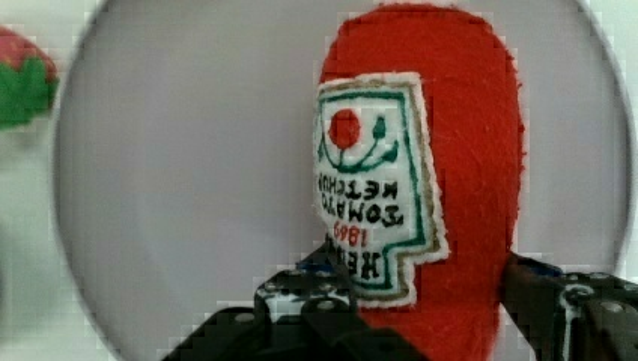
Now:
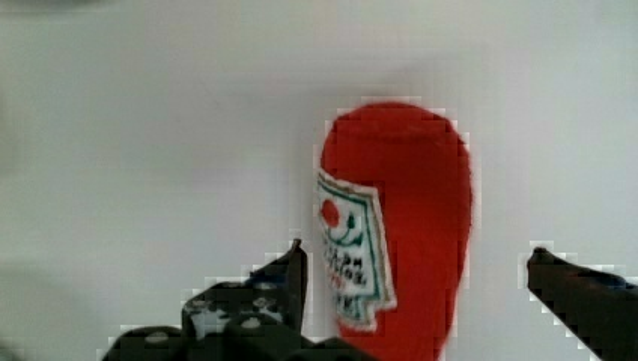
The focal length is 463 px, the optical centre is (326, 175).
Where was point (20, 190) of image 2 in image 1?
out of view
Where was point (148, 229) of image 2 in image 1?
out of view
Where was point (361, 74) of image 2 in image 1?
out of view
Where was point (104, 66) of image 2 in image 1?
out of view
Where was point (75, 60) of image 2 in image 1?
out of view
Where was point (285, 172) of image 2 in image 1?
out of view
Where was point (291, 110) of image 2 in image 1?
out of view
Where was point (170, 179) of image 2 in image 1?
out of view
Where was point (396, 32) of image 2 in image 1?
out of view
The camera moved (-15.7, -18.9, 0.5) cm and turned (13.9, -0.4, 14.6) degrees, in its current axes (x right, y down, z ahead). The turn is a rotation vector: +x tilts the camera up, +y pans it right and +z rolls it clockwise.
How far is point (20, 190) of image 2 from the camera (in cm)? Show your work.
In image 1: out of view, so can't triangulate
Depth by eye ≈ 20.1 cm
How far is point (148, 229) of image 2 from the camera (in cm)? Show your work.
In image 1: out of view, so can't triangulate
Depth by eye ≈ 20.2 cm
